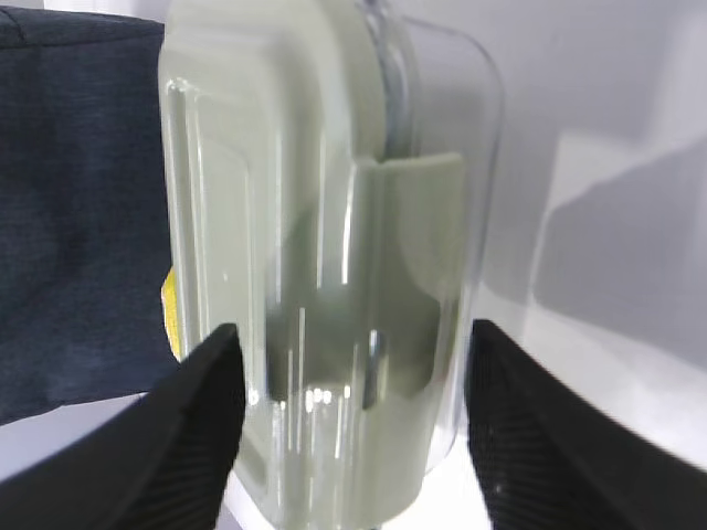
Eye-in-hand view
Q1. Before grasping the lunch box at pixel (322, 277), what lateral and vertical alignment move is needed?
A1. Left 0.5 centimeters and up 2.5 centimeters.

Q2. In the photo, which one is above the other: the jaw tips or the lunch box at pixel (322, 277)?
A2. The lunch box at pixel (322, 277).

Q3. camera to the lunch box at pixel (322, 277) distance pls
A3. About 10.2 centimeters.

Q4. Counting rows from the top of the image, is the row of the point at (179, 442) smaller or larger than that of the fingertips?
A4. Larger.

